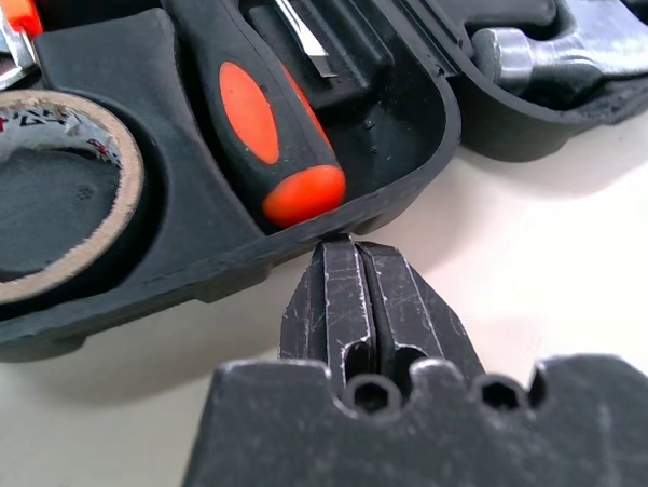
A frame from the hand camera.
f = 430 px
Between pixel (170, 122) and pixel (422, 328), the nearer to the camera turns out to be pixel (422, 328).
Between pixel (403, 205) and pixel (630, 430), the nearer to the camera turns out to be pixel (630, 430).
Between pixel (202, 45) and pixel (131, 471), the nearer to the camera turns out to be pixel (131, 471).
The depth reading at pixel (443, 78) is 0.121 metres.
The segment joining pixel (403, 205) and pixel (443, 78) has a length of 0.042 metres.
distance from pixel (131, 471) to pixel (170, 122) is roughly 0.080 metres
